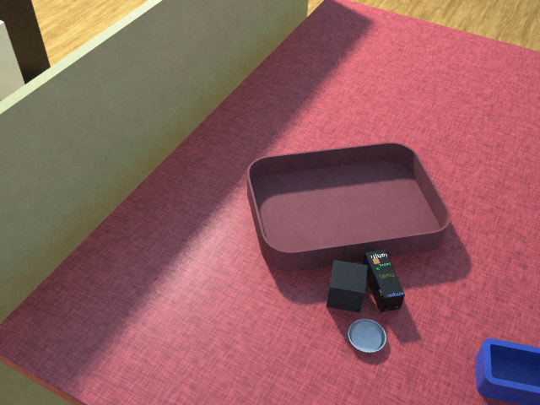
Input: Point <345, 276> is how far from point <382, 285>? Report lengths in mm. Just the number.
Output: 56
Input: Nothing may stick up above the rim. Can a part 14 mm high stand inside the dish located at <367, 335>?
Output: No
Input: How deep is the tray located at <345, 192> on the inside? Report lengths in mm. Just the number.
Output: 42
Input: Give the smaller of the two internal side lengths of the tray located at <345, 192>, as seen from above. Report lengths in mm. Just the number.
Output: 211
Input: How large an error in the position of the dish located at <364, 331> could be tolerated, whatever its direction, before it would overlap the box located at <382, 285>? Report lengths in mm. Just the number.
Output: 23
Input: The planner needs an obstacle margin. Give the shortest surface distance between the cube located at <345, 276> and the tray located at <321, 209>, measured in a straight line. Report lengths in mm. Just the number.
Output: 26
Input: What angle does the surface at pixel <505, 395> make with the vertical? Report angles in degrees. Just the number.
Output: 0
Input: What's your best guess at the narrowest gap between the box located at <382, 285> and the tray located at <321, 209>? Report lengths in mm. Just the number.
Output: 11
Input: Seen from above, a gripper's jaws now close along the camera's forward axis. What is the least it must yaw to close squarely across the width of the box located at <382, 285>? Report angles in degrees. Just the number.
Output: 78
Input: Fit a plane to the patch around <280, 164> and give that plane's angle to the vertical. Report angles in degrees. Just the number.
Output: 0
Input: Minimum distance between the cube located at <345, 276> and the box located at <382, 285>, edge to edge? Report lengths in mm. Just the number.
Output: 9
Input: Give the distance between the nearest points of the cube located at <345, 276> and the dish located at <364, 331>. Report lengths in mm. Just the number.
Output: 16
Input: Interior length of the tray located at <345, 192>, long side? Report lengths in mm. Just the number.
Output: 298
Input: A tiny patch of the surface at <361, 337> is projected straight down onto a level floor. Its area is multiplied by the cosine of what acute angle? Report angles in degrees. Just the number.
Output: 0
